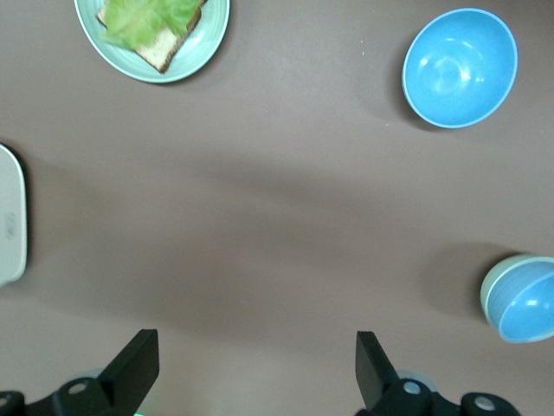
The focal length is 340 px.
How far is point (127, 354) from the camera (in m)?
0.12
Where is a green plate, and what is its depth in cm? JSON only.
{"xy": [202, 42], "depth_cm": 44.7}
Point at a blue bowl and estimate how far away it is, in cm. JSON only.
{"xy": [460, 64], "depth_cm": 43.8}
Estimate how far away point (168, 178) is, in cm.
50.7
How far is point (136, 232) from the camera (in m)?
0.54
